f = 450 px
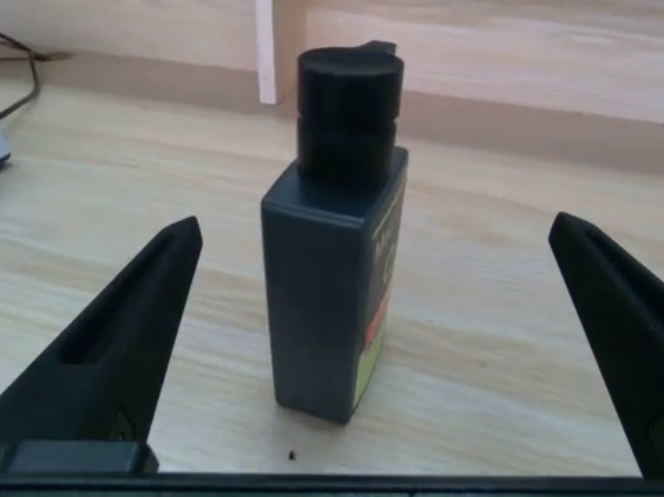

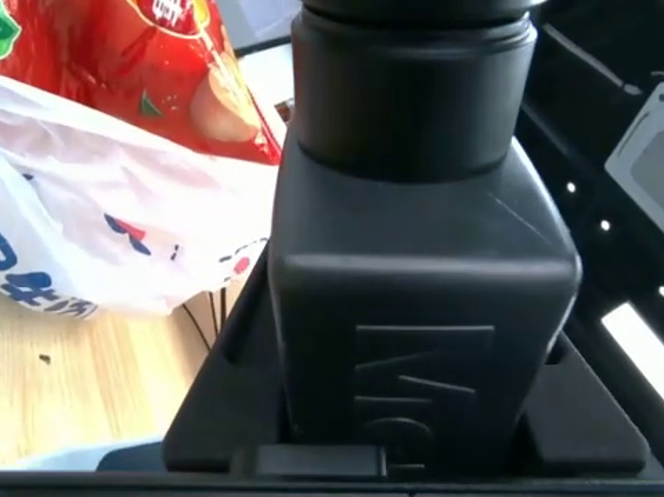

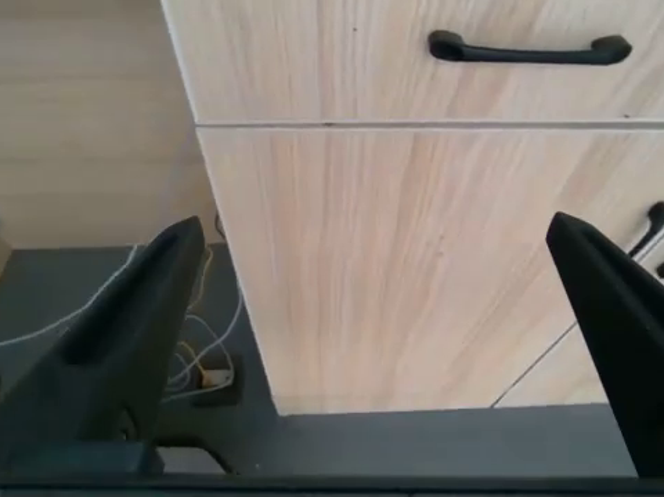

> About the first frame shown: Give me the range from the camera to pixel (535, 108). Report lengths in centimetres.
43.6 centimeters
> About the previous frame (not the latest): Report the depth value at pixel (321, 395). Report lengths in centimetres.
6.6 centimeters
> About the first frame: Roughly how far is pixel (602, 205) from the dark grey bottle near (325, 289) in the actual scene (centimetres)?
27.5 centimeters
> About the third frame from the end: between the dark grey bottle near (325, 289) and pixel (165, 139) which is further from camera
Pixel (165, 139)
